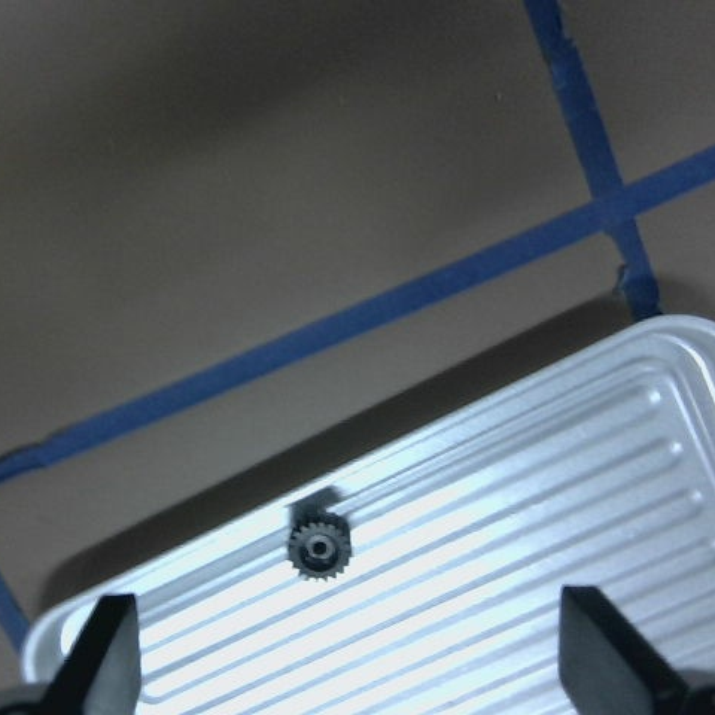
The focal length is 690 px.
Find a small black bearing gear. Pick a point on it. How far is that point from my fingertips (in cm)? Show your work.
Where the fingertips would meet: pixel (344, 607), depth ≈ 16.0 cm
Small black bearing gear: pixel (318, 547), depth ≈ 22.5 cm
Ahead = object depth - fingertip depth = 22.5 - 16.0 = 6.5 cm
Right of the fingertips ≈ -0.4 cm
Down from the fingertips ≈ 0.4 cm
Distance = sqrt(ahead^2 + right^2 + down^2) = sqrt(6.5^2 + (-0.4)^2 + 0.4^2) = 6.5 cm
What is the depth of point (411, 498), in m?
0.23
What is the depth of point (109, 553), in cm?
23.9
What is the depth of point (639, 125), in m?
0.21
